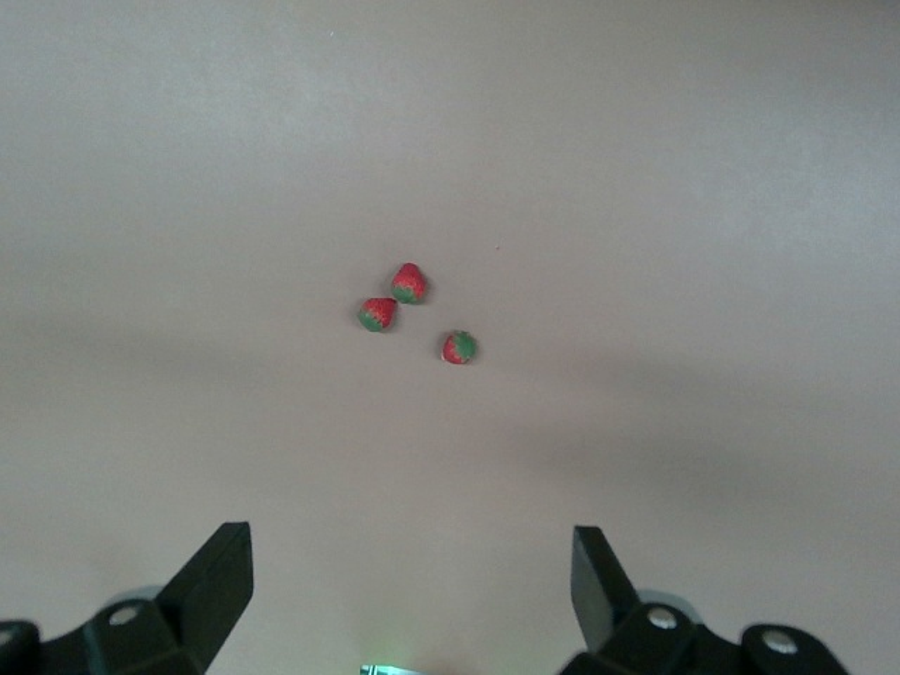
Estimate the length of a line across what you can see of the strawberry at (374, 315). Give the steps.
True size ≈ 3.4 cm
Opposite edges: (357, 315), (393, 315)
Size in the image = 393 - 357 = 36 px
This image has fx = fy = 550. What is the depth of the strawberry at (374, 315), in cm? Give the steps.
Depth = focal length * true size / size in the image = 550 * 3.4 / 36 = 51.9 cm
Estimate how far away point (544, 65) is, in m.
0.484
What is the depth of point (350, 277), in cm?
53.8
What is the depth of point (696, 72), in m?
0.481
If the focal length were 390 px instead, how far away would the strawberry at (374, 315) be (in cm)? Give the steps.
Depth = focal length * true size / size in the image = 390 * 3.4 / 36 = 36.8 cm
